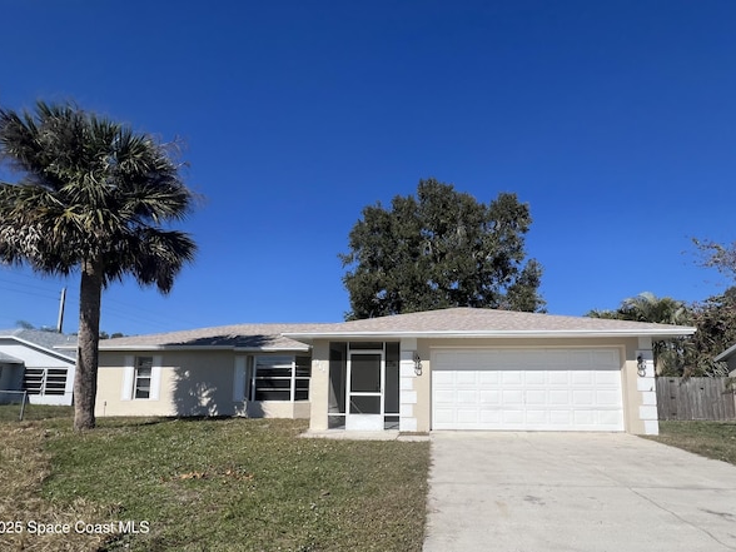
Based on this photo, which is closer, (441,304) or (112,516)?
(112,516)

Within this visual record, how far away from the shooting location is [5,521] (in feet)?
18.0

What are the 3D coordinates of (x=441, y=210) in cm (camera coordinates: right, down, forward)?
(384, -340, 2742)

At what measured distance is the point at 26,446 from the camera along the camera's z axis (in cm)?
1045

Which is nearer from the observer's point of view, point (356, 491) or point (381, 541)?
point (381, 541)

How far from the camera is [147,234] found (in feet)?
48.3

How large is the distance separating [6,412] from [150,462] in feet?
45.9

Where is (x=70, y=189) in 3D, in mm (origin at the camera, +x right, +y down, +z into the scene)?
(-7314, -2125, 13072)

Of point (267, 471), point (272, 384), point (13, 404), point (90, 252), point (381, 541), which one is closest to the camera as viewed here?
point (381, 541)

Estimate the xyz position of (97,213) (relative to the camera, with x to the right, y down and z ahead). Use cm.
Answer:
(-662, -153, 1297)

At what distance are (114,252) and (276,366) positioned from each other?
6.50 m

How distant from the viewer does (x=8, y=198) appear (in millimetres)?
13153

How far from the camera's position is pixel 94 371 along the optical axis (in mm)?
13802

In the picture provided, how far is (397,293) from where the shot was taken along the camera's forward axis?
87.4 feet

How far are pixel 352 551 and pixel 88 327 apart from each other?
1162 cm

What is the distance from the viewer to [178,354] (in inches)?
737

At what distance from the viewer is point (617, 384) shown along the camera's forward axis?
42.8ft

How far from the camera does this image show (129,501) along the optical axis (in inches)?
248

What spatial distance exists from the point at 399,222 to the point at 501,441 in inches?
685

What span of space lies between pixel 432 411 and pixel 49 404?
20.7 meters

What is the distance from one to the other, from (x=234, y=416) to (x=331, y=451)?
8887mm

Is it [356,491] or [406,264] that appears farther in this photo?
[406,264]

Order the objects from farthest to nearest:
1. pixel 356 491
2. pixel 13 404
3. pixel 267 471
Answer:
pixel 13 404
pixel 267 471
pixel 356 491
